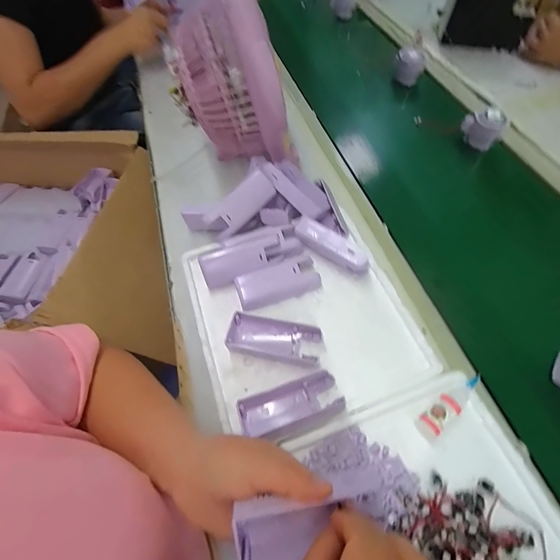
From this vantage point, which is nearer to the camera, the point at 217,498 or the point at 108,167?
the point at 217,498

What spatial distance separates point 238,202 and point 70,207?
470 millimetres

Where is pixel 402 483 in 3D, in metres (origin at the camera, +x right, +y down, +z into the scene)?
(0.119, 0.197, 0.305)

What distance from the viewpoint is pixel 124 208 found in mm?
551

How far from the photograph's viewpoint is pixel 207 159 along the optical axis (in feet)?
1.88

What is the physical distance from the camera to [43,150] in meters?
0.70

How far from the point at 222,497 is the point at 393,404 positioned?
205mm

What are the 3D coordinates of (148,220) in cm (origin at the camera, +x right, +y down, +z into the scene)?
(-23.7, -10.7, 57.7)

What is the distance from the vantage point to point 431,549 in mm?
270

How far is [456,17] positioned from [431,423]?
2.884 ft

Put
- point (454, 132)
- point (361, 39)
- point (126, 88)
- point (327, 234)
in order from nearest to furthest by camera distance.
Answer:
point (327, 234) → point (454, 132) → point (126, 88) → point (361, 39)

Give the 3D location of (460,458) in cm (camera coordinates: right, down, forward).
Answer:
(18.4, 18.2, 32.0)

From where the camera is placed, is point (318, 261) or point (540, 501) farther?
point (318, 261)

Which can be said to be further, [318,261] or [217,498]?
[318,261]

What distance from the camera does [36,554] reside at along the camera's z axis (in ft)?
0.58

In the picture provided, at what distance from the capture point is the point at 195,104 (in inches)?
16.71

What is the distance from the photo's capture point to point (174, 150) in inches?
23.07

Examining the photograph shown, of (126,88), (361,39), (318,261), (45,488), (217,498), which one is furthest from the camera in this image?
(361,39)

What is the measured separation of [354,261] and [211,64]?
0.998 feet

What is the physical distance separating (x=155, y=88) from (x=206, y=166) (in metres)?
0.31

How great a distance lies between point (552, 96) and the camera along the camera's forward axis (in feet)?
2.13

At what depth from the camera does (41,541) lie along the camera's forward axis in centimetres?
18.0

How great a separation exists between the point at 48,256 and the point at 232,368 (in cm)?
48.5
